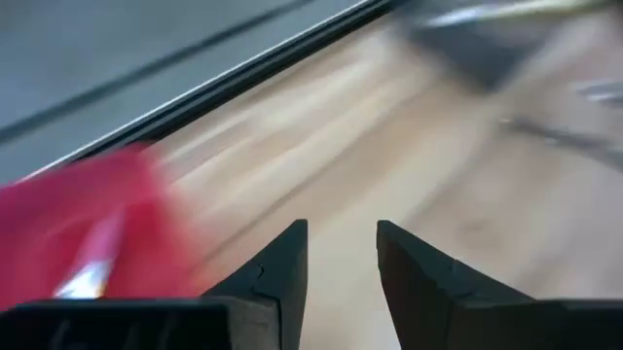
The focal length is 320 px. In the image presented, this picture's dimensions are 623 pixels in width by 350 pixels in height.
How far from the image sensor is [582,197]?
1.072ft

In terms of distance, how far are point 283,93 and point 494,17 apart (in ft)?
0.902

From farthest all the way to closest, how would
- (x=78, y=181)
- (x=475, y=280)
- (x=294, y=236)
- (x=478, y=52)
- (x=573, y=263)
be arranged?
(x=478, y=52)
(x=573, y=263)
(x=78, y=181)
(x=294, y=236)
(x=475, y=280)

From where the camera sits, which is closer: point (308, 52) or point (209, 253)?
point (209, 253)

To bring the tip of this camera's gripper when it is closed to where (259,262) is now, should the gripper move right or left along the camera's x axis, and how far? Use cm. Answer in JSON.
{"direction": "left", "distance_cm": 2.3}

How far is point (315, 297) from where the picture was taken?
267mm

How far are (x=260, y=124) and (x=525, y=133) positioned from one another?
0.305 m

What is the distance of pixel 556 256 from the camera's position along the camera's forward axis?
0.295 metres

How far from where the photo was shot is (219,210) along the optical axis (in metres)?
0.299

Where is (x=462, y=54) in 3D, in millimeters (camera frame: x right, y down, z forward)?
(183, -152, 385)

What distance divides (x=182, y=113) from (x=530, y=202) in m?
0.372

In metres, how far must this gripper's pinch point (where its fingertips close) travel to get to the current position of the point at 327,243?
0.185

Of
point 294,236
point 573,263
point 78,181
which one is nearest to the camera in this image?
point 294,236

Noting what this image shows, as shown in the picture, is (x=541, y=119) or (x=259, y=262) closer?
(x=259, y=262)

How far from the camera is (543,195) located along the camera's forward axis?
0.325 m

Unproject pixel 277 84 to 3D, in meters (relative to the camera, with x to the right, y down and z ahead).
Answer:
(-0.044, -0.113, 0.378)

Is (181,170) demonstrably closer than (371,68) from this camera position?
Yes

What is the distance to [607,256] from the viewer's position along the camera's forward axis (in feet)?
0.977

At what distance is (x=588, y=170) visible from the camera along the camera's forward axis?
1.126 feet

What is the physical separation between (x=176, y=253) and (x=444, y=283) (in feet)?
0.868

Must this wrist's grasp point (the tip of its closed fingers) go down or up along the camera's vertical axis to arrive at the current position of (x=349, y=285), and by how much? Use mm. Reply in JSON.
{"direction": "down", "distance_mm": 74}

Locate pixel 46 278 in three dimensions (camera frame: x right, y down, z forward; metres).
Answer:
(-0.221, 0.083, 0.257)

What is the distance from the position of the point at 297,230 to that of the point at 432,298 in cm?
4.2

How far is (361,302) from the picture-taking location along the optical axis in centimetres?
26.7

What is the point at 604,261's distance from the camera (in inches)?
11.61

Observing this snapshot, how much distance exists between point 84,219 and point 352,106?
295mm

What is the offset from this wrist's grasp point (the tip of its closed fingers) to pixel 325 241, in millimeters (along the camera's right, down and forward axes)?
(0, 40, 181)
